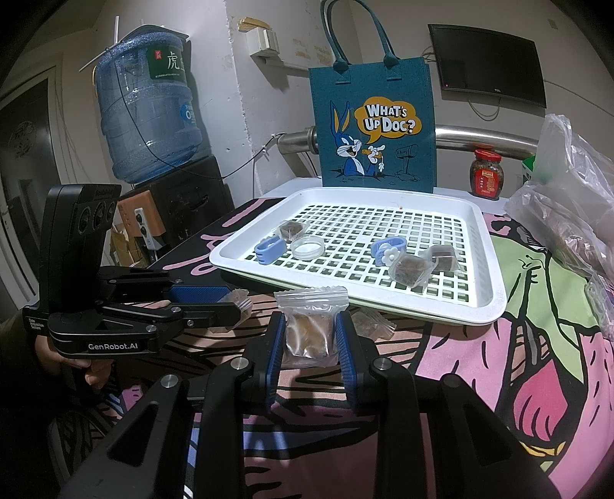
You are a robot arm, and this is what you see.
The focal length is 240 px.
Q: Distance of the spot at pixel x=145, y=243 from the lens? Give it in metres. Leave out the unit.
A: 0.499
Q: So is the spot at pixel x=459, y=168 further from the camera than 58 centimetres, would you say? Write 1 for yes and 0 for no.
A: 1
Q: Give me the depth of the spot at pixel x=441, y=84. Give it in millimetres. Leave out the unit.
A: 974
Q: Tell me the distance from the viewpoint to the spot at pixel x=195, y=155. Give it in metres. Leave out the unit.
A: 0.550
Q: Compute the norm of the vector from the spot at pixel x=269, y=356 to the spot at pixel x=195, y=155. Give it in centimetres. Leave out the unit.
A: 63.7
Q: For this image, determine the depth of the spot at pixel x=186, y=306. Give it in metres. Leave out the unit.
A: 0.144
